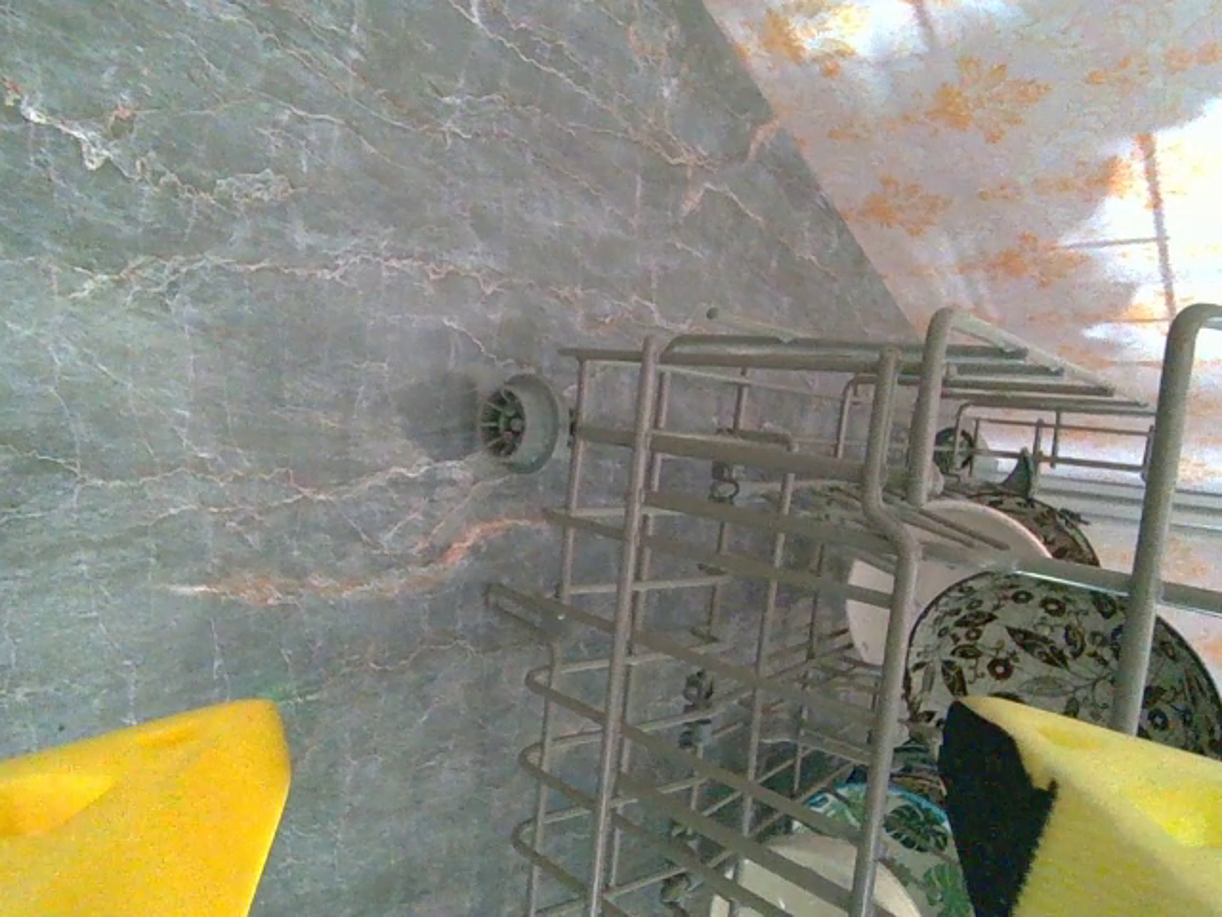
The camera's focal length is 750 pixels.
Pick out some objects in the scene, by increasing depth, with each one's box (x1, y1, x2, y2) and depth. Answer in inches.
black floral plate: [905, 573, 1222, 758], 13.1 in
white bowl: [710, 833, 920, 917], 14.6 in
green patterned plate: [808, 783, 974, 917], 17.1 in

